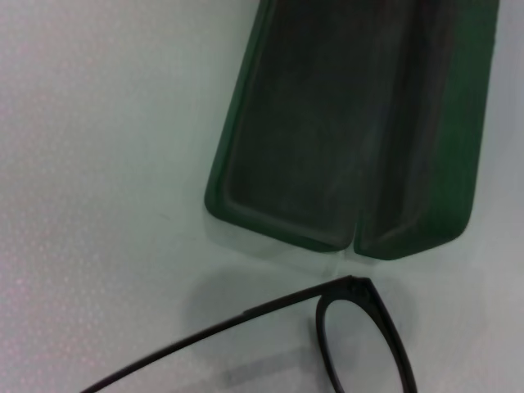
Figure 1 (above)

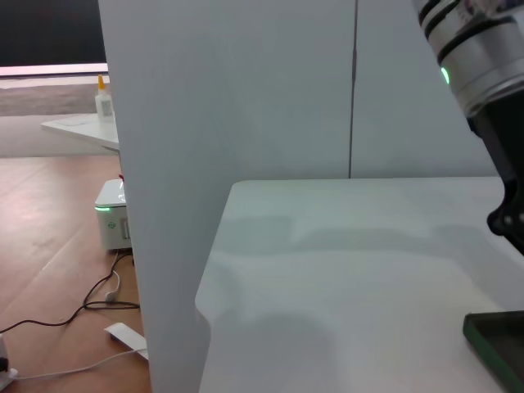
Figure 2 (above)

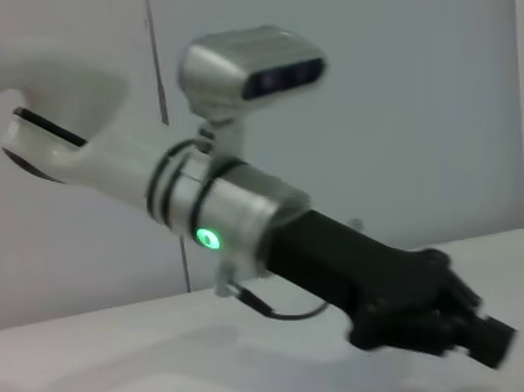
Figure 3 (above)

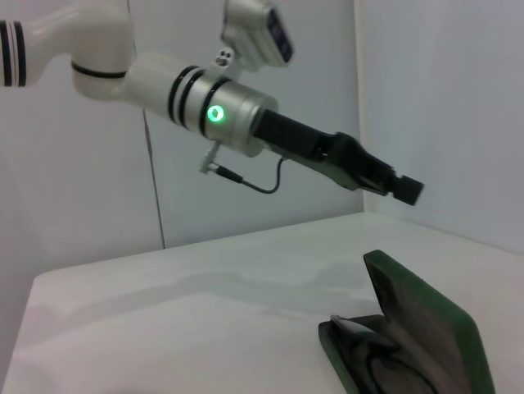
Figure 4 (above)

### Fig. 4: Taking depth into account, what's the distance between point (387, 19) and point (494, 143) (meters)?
It comes to 0.273 metres.

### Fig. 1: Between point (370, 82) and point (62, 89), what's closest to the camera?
Point (62, 89) sits closer.

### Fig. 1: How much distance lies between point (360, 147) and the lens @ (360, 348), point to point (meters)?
0.091 metres

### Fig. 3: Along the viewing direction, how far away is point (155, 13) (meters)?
Roughly 0.752 metres.

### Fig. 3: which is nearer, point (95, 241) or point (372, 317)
point (372, 317)

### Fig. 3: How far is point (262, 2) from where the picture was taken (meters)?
That's 0.779 metres.

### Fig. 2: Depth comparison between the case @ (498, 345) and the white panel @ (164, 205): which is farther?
The white panel lies farther out.

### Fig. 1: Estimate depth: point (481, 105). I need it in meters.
It's 0.171 metres away.

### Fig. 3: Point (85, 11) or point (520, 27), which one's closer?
Point (85, 11), by the look of it.

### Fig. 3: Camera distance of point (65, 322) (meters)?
Close to 0.760 metres.

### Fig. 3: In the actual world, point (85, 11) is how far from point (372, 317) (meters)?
0.424 metres

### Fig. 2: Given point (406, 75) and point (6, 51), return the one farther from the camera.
Probably point (6, 51).

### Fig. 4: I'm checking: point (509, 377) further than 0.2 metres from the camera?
yep

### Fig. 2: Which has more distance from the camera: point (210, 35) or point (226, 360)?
Point (210, 35) is the more distant one.

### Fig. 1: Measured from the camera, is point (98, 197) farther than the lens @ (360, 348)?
nope

